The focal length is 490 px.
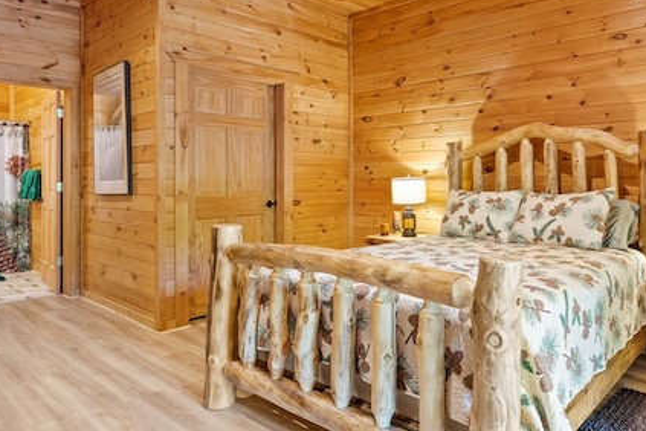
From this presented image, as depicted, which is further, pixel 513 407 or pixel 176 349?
pixel 176 349

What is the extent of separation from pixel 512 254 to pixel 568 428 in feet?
4.02

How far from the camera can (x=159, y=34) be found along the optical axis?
370cm

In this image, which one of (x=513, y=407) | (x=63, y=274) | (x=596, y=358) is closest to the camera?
(x=513, y=407)

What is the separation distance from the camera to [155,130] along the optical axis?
3817mm

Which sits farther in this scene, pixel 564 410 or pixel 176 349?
pixel 176 349

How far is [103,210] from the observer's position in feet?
15.3

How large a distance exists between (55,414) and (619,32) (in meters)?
3.97

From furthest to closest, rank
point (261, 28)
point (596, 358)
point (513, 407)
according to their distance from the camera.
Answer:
point (261, 28) → point (596, 358) → point (513, 407)

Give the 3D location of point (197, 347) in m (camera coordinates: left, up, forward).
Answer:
(0.81, -0.87, 3.49)

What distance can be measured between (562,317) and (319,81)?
11.7ft

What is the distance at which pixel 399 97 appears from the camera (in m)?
4.57

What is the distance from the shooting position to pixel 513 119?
3.71 metres

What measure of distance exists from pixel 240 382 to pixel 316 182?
8.73 feet

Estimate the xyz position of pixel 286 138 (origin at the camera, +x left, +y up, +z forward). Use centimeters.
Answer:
(32, 71, 452)

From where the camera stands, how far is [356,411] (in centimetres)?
194

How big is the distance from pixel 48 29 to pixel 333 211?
310cm

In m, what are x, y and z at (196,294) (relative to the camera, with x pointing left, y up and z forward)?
(0.97, -0.61, 4.09)

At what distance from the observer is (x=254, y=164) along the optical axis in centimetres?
448

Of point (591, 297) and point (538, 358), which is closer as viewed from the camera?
point (538, 358)

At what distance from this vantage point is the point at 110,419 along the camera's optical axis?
2.51 meters

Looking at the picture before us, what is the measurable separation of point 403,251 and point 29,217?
5.51 metres

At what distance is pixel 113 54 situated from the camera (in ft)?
14.3
